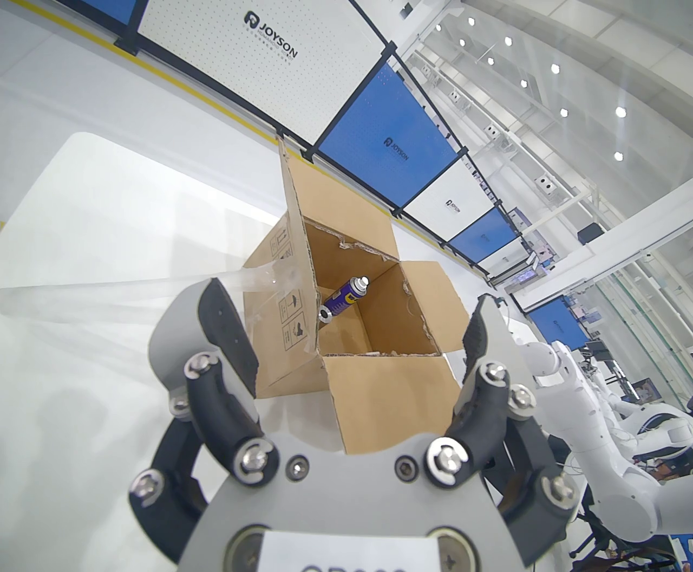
From the lens, the surface at (274, 145) is about 7.3 ft away.
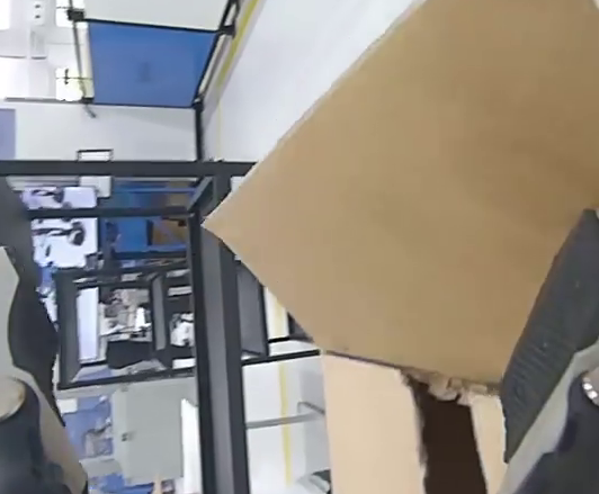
From the lens, the surface at (574, 428) is about 0.2 ft away.
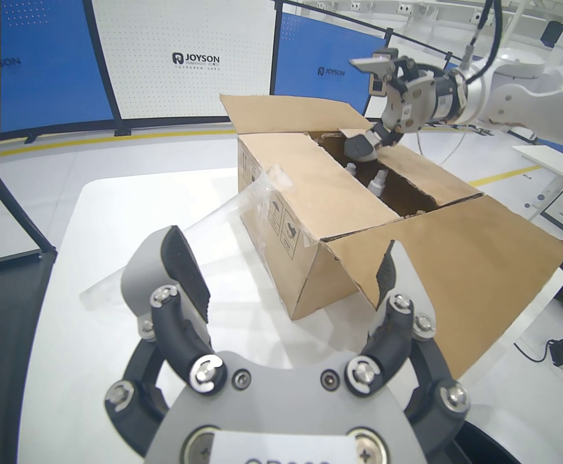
From the lens, the surface at (181, 275) is about 0.3 ft away.
